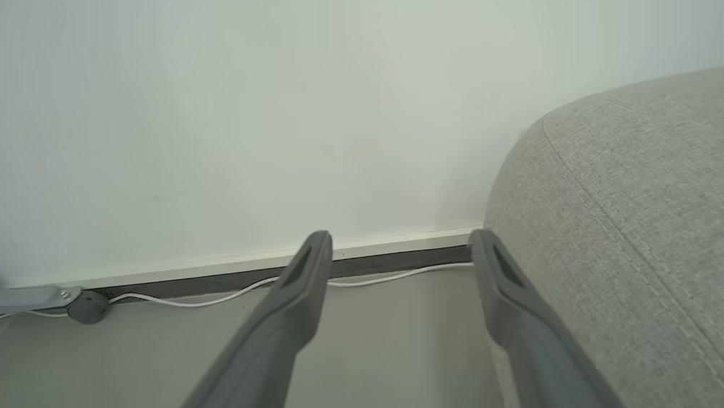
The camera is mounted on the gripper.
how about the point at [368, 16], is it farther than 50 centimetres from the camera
No.
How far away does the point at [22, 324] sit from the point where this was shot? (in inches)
24.8 inches.
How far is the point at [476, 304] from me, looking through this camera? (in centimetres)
46.2 centimetres.
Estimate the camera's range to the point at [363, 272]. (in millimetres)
544 millimetres.
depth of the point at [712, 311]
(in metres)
0.104 metres.
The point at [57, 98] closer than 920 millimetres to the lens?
Yes.
